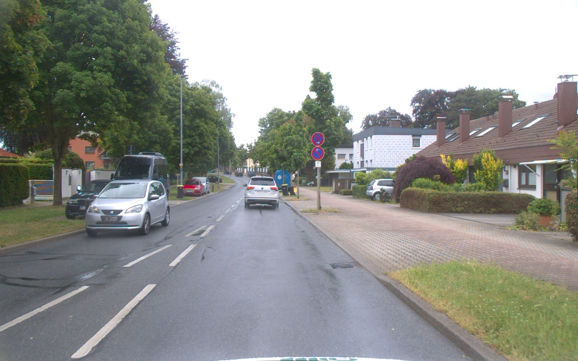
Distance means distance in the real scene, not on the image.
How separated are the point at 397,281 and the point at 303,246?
4431mm

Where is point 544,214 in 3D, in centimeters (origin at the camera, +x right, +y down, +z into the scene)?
(750, 107, 1457)

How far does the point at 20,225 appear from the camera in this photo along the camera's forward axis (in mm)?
14630

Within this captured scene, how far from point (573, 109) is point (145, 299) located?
2354 centimetres

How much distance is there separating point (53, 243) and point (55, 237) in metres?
0.66

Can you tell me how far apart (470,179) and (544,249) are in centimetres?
2277

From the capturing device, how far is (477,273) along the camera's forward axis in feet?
22.1

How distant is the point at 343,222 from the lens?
16.6 m

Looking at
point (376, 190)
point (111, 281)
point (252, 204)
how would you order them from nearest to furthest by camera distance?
point (111, 281)
point (252, 204)
point (376, 190)

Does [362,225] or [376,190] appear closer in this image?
[362,225]

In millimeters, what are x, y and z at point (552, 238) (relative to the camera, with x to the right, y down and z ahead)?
(6004, 1353, 11265)

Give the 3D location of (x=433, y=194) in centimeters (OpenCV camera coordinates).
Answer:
(615, 73, 2145)

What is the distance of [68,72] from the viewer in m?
19.6

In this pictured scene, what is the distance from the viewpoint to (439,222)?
1562 centimetres

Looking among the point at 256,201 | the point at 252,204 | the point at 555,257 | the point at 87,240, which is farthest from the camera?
the point at 252,204

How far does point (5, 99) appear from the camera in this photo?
11.9 m

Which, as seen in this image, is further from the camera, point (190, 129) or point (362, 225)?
point (190, 129)

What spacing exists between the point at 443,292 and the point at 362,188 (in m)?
30.1

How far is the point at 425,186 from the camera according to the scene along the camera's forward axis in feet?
74.4

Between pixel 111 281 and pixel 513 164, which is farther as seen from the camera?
pixel 513 164

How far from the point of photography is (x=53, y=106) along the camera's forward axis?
22.1m

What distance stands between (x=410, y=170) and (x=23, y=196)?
2236cm

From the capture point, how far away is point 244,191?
81.1ft
